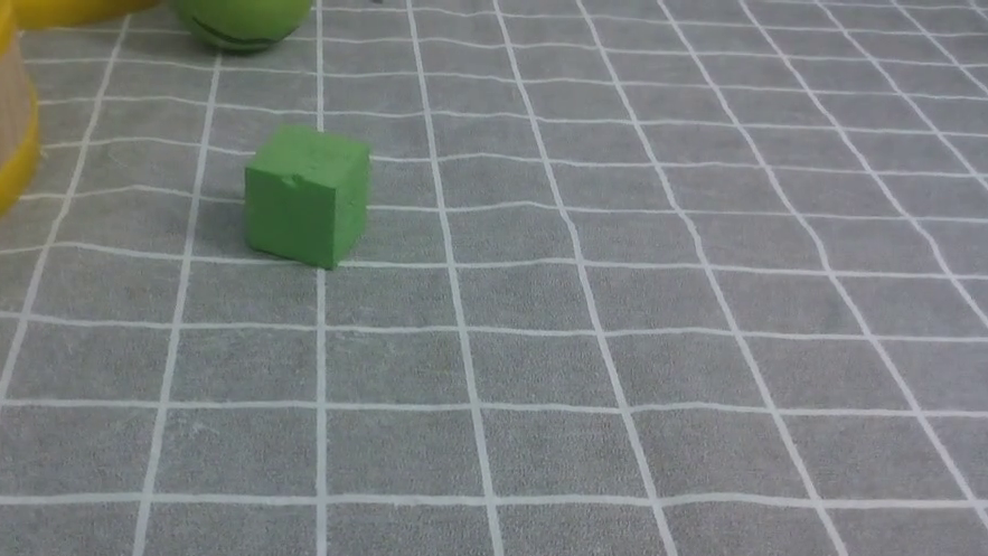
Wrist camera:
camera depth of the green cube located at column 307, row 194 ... 35 cm
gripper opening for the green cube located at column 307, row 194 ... 5 cm
